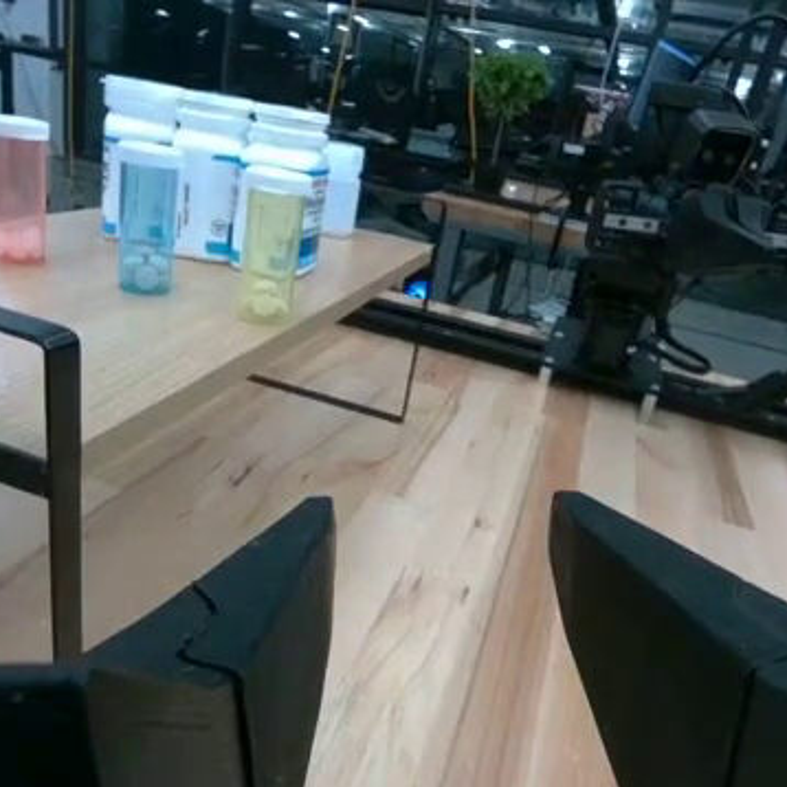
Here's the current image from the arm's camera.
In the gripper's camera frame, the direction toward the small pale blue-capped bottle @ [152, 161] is up.
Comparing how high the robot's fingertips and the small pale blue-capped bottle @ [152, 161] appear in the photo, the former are lower.
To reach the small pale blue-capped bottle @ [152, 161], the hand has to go left.
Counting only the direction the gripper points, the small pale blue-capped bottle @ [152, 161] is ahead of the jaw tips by 212 mm.
